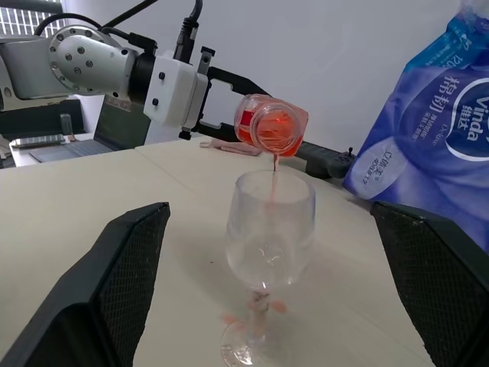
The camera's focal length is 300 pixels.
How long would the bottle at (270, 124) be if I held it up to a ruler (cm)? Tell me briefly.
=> It's about 6 cm long.
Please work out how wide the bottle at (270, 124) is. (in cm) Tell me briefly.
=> I'd say 5 cm.
